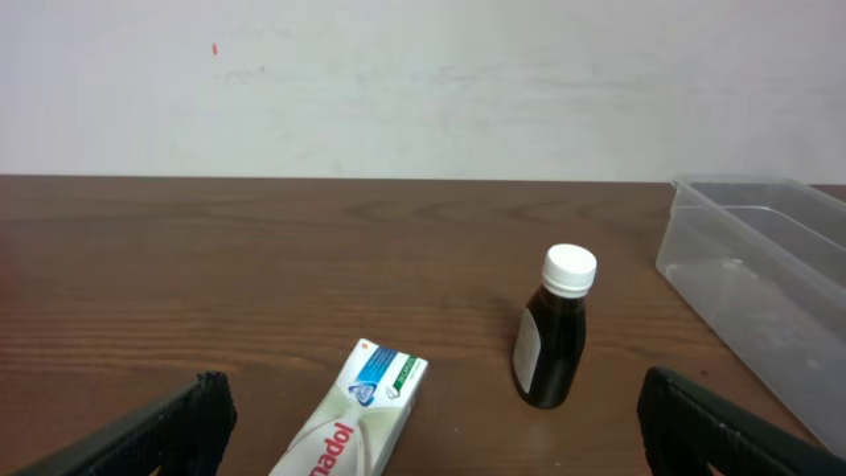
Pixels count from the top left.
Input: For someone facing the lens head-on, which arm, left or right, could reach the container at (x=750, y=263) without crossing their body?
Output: left
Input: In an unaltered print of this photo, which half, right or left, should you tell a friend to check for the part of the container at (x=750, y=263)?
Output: right
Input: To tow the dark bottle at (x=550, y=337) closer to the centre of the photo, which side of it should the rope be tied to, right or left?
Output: left
